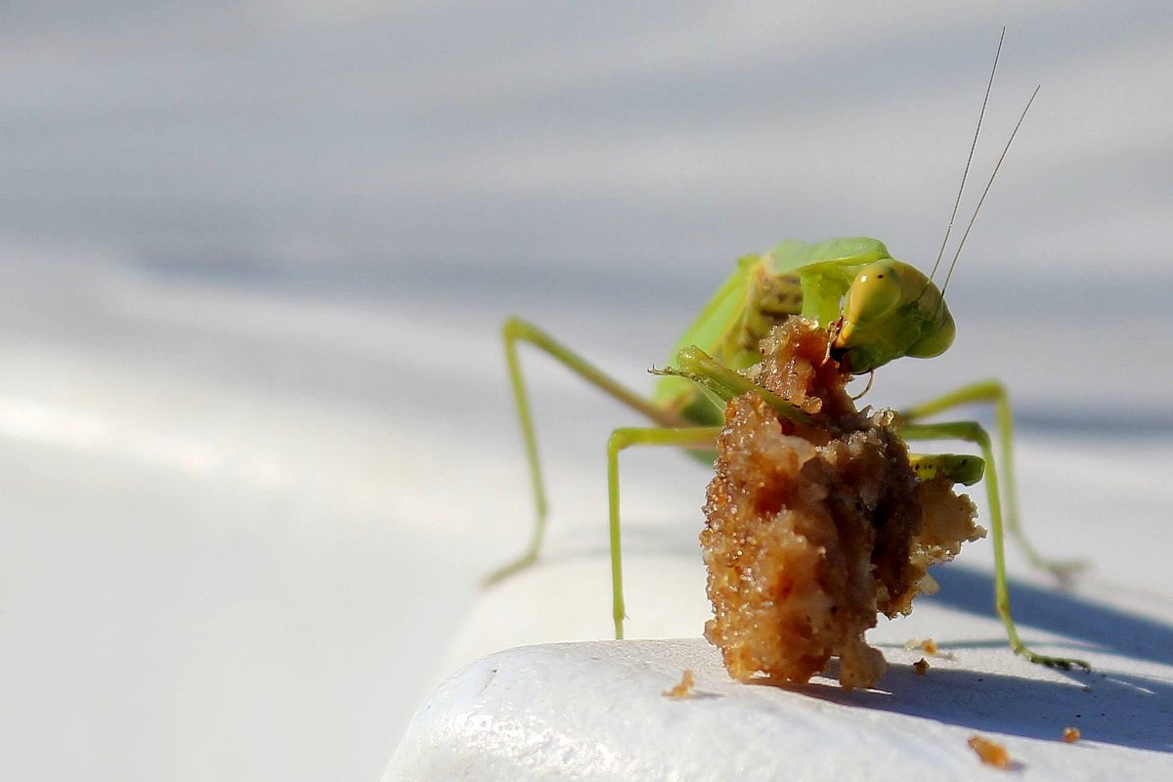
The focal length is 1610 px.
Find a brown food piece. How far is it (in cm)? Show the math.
Location: (816, 522)
Opposite edges: (805, 680), (816, 325)
Apparent size = sqrt((816 - 805)^2 + (680 - 325)^2) = 355 px
Physical size: about 1.9 cm
Distance = focal length * physical size / apparent size = 1610 * 1.9 / 355 = 8.6 cm
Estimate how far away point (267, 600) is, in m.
0.12
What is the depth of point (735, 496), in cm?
8.5
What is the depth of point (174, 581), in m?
0.12
